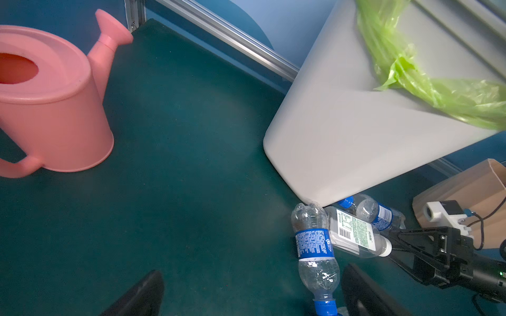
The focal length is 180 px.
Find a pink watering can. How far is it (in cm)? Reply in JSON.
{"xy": [53, 81], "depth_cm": 16.3}
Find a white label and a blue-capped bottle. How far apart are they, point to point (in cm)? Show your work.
White label: pixel (355, 229), depth ≈ 34.5 cm
Blue-capped bottle: pixel (319, 267), depth ≈ 27.1 cm
Gap across the image ≈ 10.6 cm
Depth gap = 34.5 - 27.1 = 7.4 cm
Distance = √(gap across the image² + depth gap²) = √(10.6² + 7.4²) = 12.9 cm
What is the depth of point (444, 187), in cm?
48.8
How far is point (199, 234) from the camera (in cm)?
26.4
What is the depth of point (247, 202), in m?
0.319
